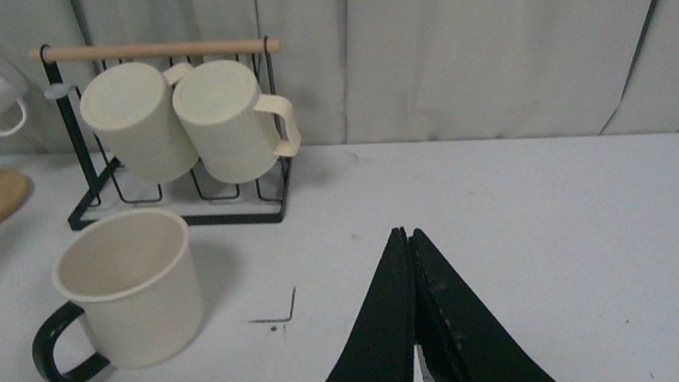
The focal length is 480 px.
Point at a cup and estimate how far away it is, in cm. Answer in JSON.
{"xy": [126, 274], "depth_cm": 40.2}
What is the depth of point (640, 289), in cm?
41.2
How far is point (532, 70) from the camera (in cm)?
55.6
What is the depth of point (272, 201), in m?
0.52
